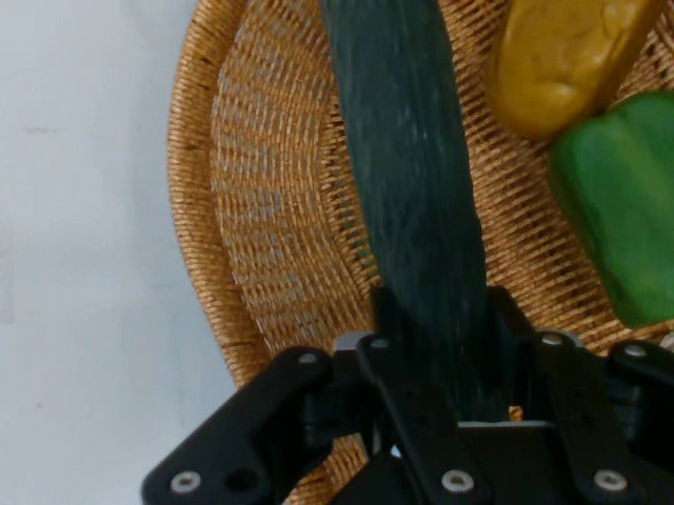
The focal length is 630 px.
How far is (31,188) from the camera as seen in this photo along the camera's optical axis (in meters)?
0.381

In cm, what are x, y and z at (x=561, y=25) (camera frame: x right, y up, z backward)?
(8.2, 8.3, -23.5)

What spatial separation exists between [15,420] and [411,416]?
357mm

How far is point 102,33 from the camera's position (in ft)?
1.167

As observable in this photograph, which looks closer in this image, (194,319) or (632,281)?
(632,281)

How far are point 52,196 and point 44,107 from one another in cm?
5.1

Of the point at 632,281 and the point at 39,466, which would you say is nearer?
the point at 632,281

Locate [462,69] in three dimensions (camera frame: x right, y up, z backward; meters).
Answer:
(0.054, 0.079, -0.278)

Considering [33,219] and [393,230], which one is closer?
[393,230]

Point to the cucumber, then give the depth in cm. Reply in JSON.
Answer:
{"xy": [411, 189], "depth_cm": 17.2}

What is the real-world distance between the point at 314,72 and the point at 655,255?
166 mm

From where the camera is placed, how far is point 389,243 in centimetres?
17.7

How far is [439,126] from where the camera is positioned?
0.565ft

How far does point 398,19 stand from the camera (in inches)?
6.70

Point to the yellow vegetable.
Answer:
(563, 58)

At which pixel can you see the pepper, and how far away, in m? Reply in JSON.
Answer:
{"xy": [621, 211], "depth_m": 0.228}

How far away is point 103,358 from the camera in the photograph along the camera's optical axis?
1.211 ft

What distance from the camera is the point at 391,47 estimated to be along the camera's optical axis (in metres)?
0.170

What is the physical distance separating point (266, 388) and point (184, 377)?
0.750 ft

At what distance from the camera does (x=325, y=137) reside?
30.3cm
